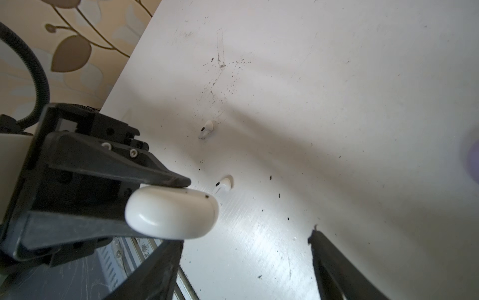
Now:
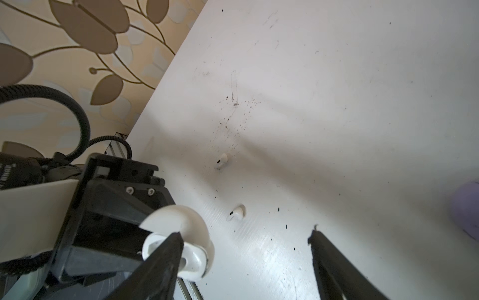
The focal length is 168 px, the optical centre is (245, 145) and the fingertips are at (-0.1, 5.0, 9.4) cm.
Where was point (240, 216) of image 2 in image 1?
[227, 187]
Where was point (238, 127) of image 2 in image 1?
[225, 91]
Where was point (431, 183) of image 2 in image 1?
[445, 138]
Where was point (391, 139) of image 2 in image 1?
[400, 92]
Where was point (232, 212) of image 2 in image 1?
[218, 183]
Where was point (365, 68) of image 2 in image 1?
[371, 15]
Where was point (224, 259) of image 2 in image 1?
[210, 235]
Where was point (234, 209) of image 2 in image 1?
[220, 180]
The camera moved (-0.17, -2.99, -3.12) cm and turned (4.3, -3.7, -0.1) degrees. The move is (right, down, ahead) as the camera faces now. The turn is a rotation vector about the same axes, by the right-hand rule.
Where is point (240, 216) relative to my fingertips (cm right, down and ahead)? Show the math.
In image 1: (227, 187)
Lens distortion: small, but non-square pixels can throw off triangulation
Depth ≈ 24.7 cm
Right of the camera ≈ -0.8 cm
Down from the camera ≈ 9.8 cm
From the fingertips = (right, down, depth) - fingertips = (-0.8, 9.8, 24.7) - (-0.1, 5.0, 9.4) = (-0.7, 4.8, 15.3) cm
Would the fingertips close on that exact spot? no
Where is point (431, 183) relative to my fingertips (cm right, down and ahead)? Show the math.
In image 1: (445, 138)
Lens distortion: small
With the camera's turn undone = (445, 138) rotated by (-4.3, 3.7, 0.1) degrees = (473, 151)
Parallax in x = 473 - 431 = 42 px
Pixels from centre = 473 - 245 = 228 px
Depth = (focal length · move right - pixels from centre · move ahead) / parallax = (168 · (-0.17) - 228 · (-3.12)) / 42 = (-28.56 - (-711.36)) / 42 = 682.8 / 42 = 16.3 cm
Right of the camera ≈ 18.1 cm
Down from the camera ≈ 3.5 cm
From the fingertips = (right, down, depth) - fingertips = (18.1, 3.5, 16.3) - (-0.1, 5.0, 9.4) = (18.2, -1.5, 6.9) cm
Would the fingertips close on that exact spot? no
